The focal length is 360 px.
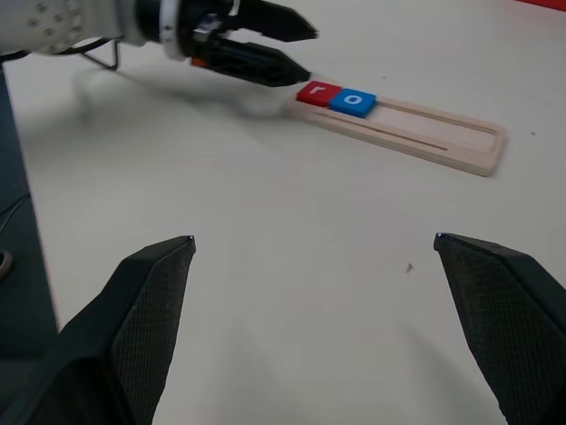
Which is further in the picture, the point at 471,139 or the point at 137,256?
the point at 471,139

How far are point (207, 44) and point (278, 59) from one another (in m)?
0.05

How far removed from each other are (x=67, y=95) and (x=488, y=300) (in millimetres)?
406

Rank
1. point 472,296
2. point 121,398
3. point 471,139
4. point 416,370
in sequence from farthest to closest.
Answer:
point 471,139 > point 416,370 > point 472,296 > point 121,398

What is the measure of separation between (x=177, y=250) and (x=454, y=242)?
0.07 metres

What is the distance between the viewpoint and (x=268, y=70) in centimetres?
27.3

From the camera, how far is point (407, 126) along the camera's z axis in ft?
0.95

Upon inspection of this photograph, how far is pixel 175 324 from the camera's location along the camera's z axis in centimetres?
8.8

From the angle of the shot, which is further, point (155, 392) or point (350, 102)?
point (350, 102)

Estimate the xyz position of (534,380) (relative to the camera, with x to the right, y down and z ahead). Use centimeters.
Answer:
(4.5, 3.0, 6.4)

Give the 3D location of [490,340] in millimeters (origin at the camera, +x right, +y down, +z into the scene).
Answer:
(45, 28, 78)

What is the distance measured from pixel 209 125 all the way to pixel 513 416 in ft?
0.93

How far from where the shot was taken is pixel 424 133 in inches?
11.00

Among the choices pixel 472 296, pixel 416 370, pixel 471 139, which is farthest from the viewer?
pixel 471 139

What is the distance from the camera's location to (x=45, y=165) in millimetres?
283

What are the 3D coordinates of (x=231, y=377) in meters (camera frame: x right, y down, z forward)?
(-0.022, 0.070, 0.152)

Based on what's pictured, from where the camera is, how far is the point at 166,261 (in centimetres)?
8.1

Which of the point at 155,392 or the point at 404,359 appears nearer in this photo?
the point at 155,392

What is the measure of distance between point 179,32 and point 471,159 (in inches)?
9.06

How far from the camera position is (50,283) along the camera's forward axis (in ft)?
0.68

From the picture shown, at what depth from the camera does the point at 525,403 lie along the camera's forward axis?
0.07 meters

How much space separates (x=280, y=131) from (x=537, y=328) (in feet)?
0.84

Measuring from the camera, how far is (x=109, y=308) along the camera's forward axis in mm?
62
